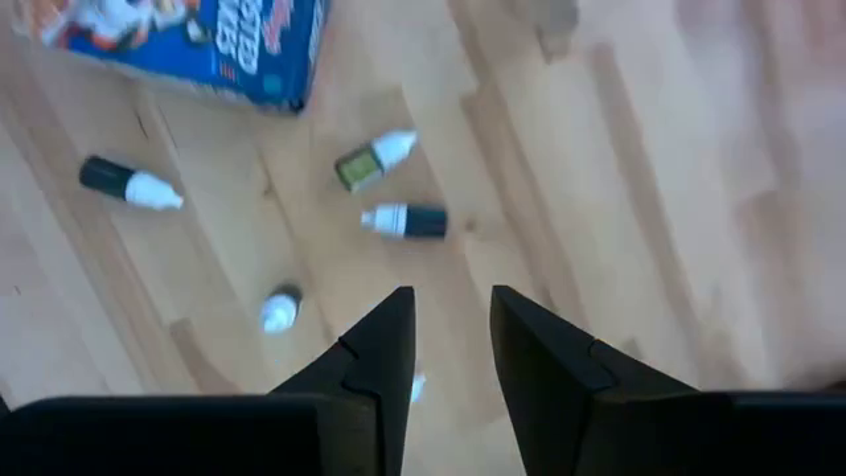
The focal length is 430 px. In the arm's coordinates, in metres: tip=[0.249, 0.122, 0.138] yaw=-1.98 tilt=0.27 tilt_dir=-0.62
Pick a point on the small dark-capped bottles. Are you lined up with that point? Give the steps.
Small dark-capped bottles: pixel (406, 221)
Where the gripper would land: (422, 242)
Gap right in the image ~ -0.010 m
Gap up in the image ~ 0.014 m
Image right, in the arm's axes = (cos(yaw), sin(yaw)) = (cos(-1.98), sin(-1.98)) = (-0.398, -0.917)
Image up, in the arm's axes = (-sin(yaw), cos(yaw)) = (0.917, -0.398)
Move = gap right * image right + gap up * image up = -0.010 * (-0.398, -0.917) + 0.014 * (0.917, -0.398) = (0.017, 0.004) m
New position = tip + move = (0.249, 0.122) + (0.017, 0.004) = (0.266, 0.126) m
Length of the move = sqrt(0.017**2 + 0.004**2) = 0.017 m
Lined up (within 0.02 m)? 0.017 < 0.02, so yes
